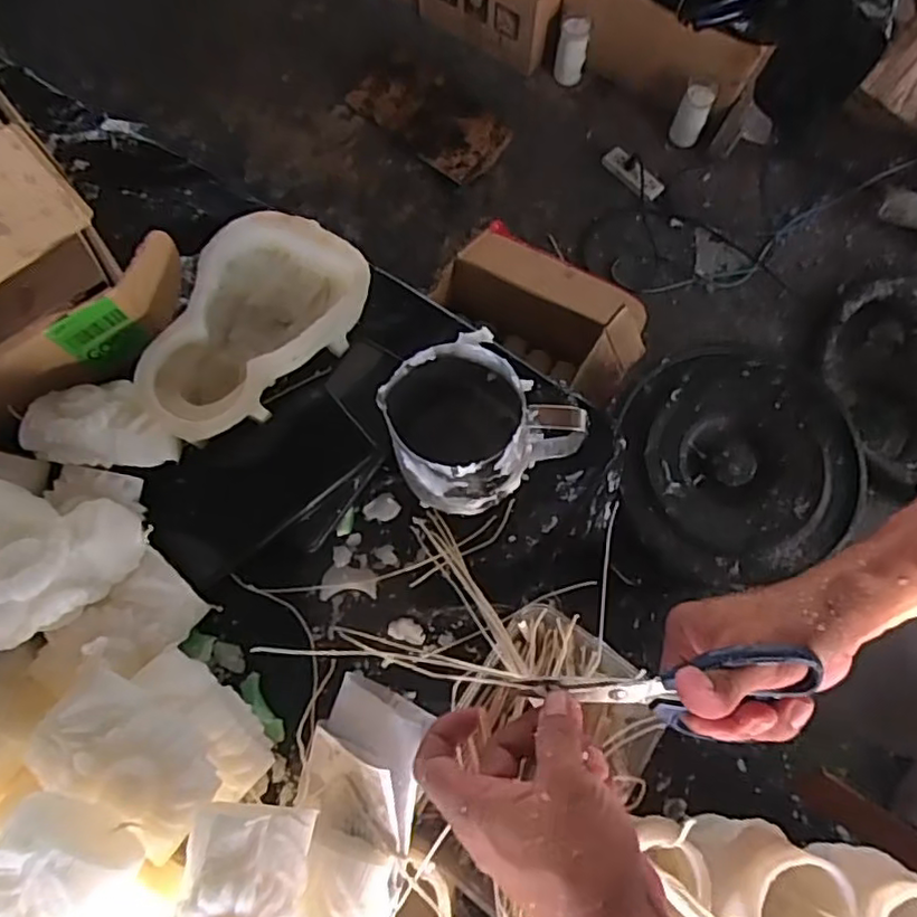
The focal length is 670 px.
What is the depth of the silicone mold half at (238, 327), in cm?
49.7
